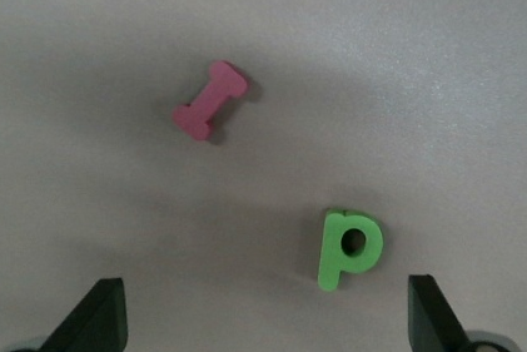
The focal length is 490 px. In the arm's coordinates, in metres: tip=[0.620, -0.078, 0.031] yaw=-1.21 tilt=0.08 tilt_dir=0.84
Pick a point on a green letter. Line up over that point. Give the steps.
Green letter: pixel (339, 258)
Where the gripper would land: (275, 247)
Gap right in the image: about 0.027 m
Gap up in the image: about -0.003 m
Image right, in the arm's axes = (cos(yaw), sin(yaw)) = (cos(-1.21), sin(-1.21)) = (0.353, -0.936)
Image up, in the arm's axes = (-sin(yaw), cos(yaw)) = (0.936, 0.353)
Move = gap right * image right + gap up * image up = 0.027 * (0.353, -0.936) + (-0.003) * (0.936, 0.353) = (0.007, -0.026) m
Target = tip + move = (0.620, -0.078) + (0.007, -0.026) = (0.627, -0.104) m
Distance to move = sqrt(0.007^2 + (-0.026)^2) = 0.027 m
Lined up to begin with (within 0.02 m)? 0.027 >= 0.02, so no
